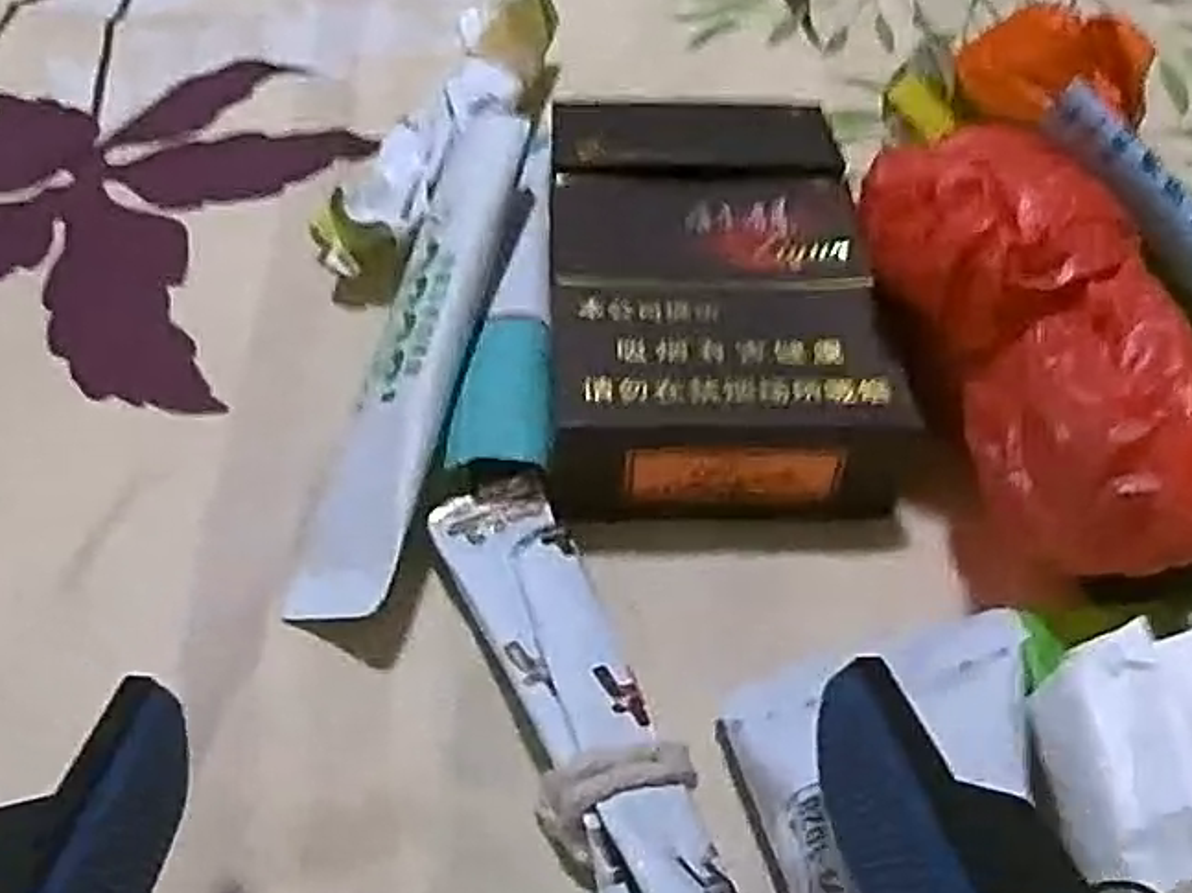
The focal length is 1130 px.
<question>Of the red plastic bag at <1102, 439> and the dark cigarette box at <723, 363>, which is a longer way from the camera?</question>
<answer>the dark cigarette box</answer>
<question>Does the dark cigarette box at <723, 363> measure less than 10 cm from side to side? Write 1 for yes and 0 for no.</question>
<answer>1</answer>
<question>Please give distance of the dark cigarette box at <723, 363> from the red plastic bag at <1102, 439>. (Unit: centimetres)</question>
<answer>5.8 cm</answer>
